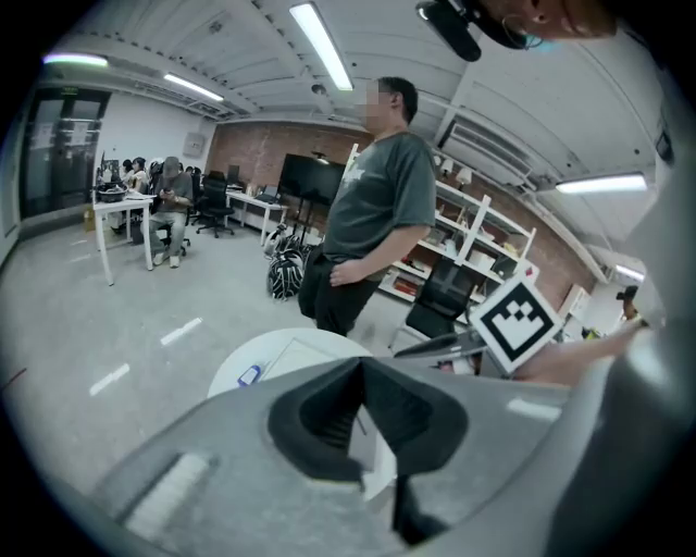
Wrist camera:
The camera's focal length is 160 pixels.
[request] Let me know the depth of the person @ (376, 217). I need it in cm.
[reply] about 54.8 cm
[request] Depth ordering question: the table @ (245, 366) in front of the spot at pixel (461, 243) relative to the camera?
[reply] yes
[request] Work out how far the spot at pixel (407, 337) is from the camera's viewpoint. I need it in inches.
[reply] about 66.6 in
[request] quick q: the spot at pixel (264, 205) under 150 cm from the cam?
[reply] no
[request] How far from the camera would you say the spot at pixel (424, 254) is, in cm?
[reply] about 247.6 cm
